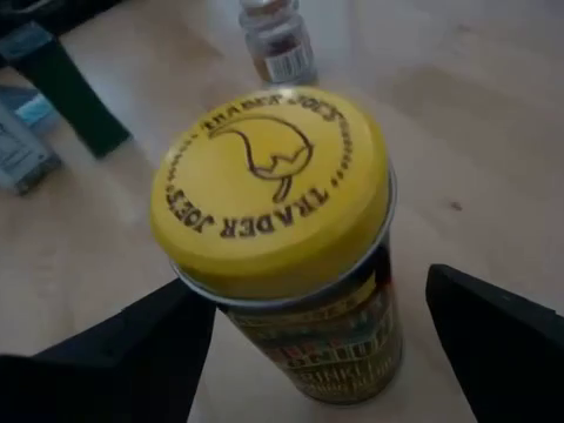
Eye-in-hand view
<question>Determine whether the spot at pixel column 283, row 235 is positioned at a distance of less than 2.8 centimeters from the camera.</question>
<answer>No.</answer>
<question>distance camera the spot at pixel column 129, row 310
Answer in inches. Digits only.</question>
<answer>3.0</answer>
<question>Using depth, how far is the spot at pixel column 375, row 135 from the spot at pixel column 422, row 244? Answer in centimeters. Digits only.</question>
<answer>11.2</answer>
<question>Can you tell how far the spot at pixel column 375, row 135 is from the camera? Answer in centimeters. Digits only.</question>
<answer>7.4</answer>
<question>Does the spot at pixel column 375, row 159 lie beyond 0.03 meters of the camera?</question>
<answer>Yes.</answer>
